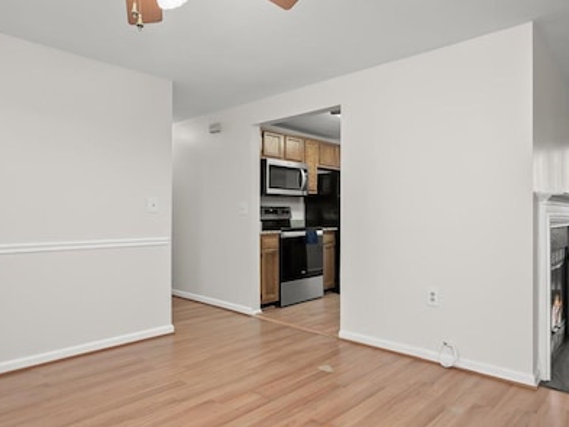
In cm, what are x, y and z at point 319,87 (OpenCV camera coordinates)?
(35, -121, 383)

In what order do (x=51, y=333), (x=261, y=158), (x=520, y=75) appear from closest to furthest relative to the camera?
1. (x=520, y=75)
2. (x=51, y=333)
3. (x=261, y=158)

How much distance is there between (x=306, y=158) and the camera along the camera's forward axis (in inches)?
212

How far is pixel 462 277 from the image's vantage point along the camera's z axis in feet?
9.31

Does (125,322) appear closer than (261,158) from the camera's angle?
Yes

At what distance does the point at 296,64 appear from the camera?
133 inches

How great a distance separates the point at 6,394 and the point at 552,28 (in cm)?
429

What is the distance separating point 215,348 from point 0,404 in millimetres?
1445

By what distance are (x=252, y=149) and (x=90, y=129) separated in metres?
1.68

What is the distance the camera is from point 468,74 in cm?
283

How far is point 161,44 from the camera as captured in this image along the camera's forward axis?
3051 millimetres

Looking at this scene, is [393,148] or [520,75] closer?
[520,75]

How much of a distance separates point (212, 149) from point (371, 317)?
9.33 feet

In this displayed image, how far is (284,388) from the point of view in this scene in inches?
102

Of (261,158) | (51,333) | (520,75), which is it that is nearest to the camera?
(520,75)

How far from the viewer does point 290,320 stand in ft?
13.9

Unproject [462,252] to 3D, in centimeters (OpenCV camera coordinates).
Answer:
(131, 29, 285)

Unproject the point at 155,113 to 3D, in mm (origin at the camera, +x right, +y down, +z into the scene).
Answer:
(-1187, -930, 3802)

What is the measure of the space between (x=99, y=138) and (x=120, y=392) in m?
2.03

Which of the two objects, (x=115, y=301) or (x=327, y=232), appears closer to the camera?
(x=115, y=301)

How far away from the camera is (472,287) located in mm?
2788

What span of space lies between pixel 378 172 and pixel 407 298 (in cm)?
107

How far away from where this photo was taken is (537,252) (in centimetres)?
260
